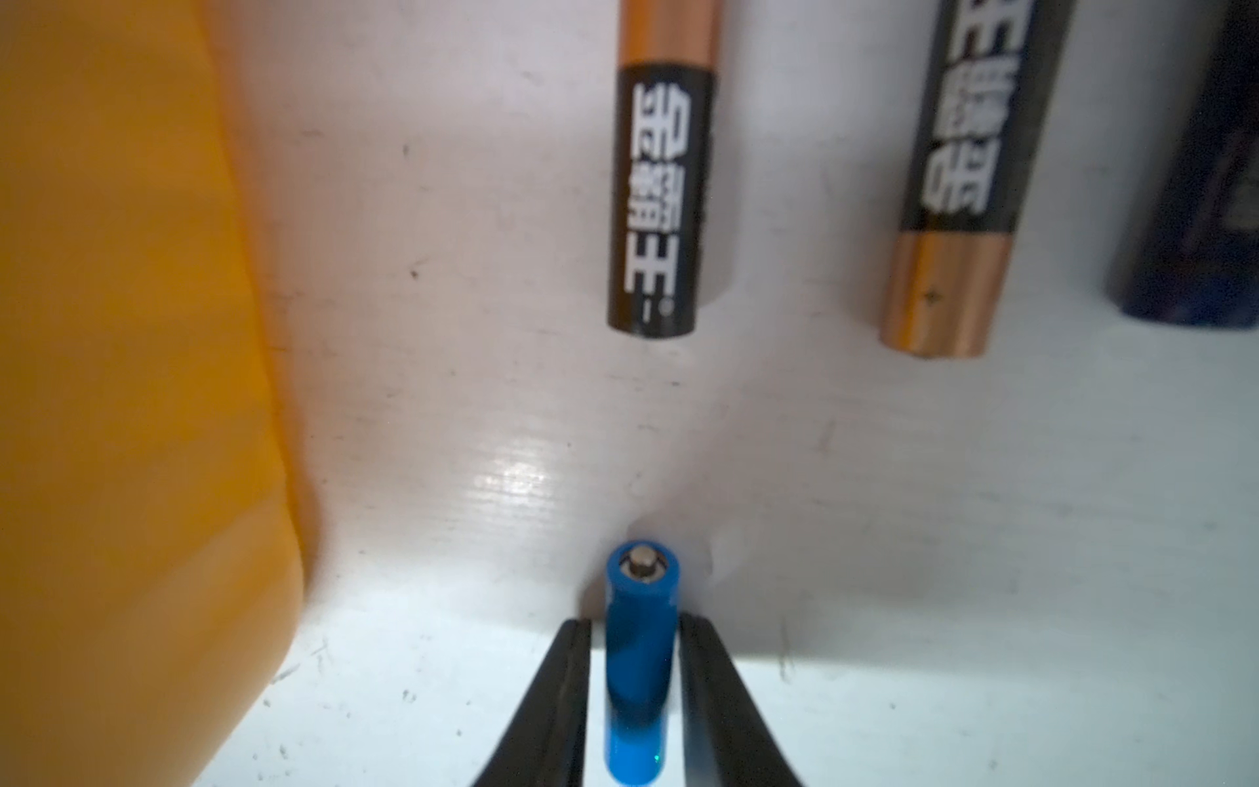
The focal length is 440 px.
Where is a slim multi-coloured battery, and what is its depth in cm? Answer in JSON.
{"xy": [666, 77], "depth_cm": 5.3}
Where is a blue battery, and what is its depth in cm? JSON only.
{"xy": [644, 569], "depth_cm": 8.0}
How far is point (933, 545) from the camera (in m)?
0.08
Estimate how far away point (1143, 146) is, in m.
0.06
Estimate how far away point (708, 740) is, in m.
0.07
